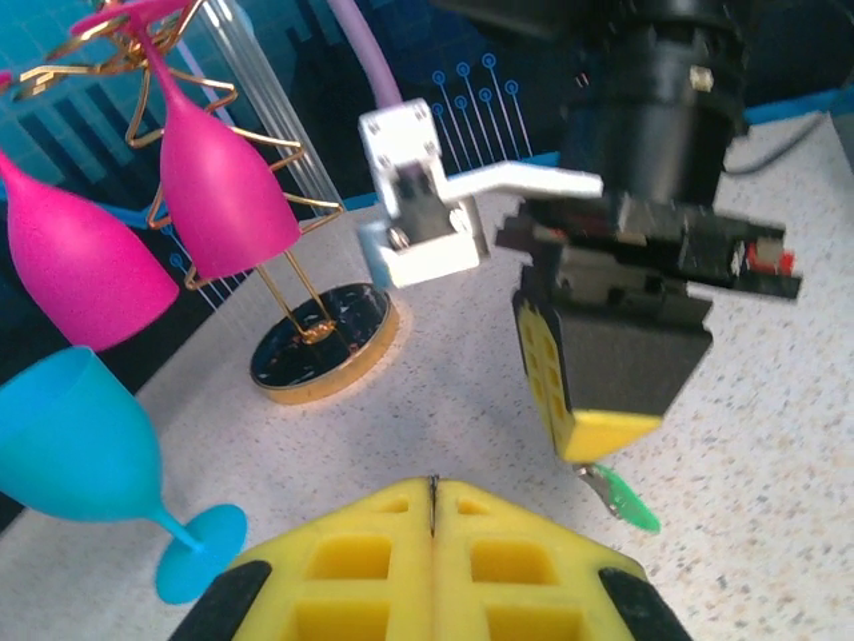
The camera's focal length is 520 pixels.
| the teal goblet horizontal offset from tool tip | Left by 190 mm |
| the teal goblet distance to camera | 275 mm |
